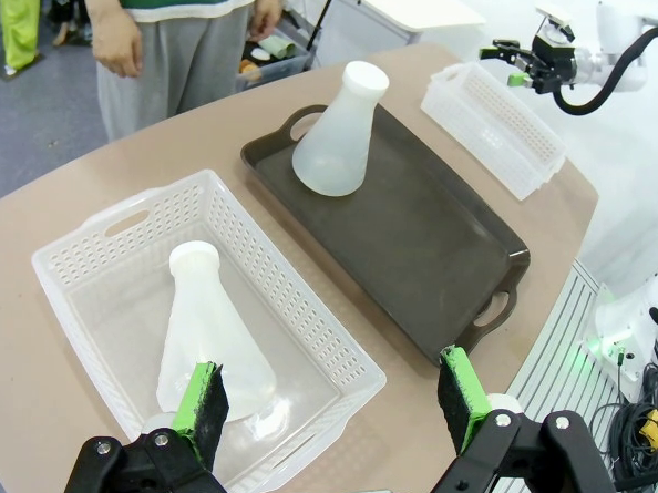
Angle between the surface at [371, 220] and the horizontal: 1°
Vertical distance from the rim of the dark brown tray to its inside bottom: 24 mm
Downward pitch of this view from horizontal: 54°
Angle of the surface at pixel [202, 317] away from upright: 73°
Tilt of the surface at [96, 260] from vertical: 8°
